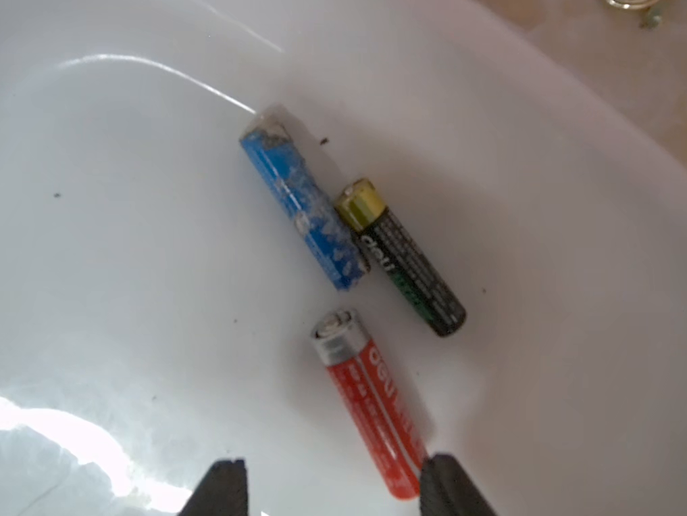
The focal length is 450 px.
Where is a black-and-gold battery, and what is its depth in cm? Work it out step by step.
Pixel: (389, 246)
Edges: (347, 188), (453, 331)
Span in pixels = sqrt((453 - 347)^2 + (331 - 188)^2) = 178 px
True span ≈ 4.4 cm
Distance = focal length * true span / span in pixels = 450 * 4.4 / 178 = 11.1 cm
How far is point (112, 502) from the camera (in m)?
0.119
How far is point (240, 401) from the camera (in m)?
0.121
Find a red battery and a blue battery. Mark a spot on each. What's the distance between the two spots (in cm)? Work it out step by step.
Red battery: at (344, 345), depth ≈ 11.1 cm
Blue battery: at (267, 145), depth ≈ 10.2 cm
Offset across the image ≈ 4.7 cm
Depth offset = 11.1 - 10.2 = 0.9 cm
Total distance = sqrt(offset across the image^2 + depth offset^2) = sqrt(4.7^2 + 0.9^2) = 4.8 cm
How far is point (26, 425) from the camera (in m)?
0.112
